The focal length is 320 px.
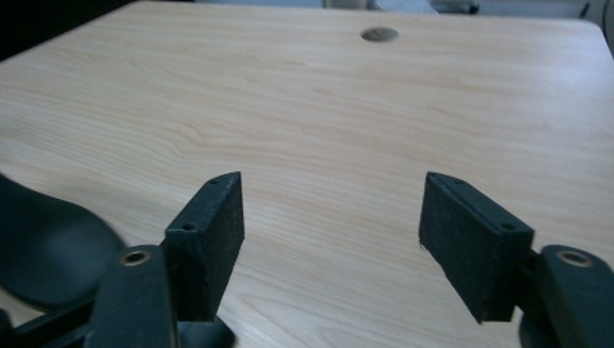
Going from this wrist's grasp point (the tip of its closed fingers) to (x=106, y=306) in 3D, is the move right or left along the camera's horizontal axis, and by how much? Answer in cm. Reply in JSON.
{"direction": "left", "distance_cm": 4.3}

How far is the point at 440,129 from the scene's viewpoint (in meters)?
0.272

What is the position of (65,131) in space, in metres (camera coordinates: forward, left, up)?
(0.336, 0.258, 0.045)

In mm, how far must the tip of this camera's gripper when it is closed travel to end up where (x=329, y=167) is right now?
143

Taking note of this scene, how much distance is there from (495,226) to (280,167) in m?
0.202

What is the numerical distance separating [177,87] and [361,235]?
0.295m

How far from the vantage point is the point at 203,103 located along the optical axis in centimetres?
34.5

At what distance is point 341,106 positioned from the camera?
12.31 inches

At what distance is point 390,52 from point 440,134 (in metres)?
0.162

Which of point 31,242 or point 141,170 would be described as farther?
point 141,170

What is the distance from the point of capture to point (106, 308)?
0.052 m

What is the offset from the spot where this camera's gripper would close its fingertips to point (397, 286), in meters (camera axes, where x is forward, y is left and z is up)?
(0.068, -0.043, -0.058)

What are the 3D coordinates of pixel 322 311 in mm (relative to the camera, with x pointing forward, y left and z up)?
(175, -9, -77)

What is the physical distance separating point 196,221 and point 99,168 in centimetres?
26.8

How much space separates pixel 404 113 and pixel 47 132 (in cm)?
37.5

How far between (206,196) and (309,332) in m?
0.117

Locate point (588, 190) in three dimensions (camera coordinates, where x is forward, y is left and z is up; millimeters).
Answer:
(212, -192, -12)

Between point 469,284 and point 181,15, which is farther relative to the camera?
point 181,15

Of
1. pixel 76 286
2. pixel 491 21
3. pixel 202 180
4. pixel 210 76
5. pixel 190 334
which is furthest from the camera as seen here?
pixel 491 21

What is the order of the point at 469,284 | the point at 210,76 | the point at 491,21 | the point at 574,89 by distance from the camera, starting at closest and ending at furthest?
1. the point at 469,284
2. the point at 574,89
3. the point at 210,76
4. the point at 491,21

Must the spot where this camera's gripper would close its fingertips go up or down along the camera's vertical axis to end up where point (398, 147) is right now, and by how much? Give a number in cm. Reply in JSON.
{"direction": "up", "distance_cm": 2.9}

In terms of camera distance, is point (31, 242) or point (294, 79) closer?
point (31, 242)

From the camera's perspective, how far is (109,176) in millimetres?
276

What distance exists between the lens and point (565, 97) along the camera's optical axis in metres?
0.287

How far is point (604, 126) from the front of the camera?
0.835 ft

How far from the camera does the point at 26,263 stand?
196mm

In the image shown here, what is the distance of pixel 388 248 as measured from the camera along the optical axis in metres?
0.198
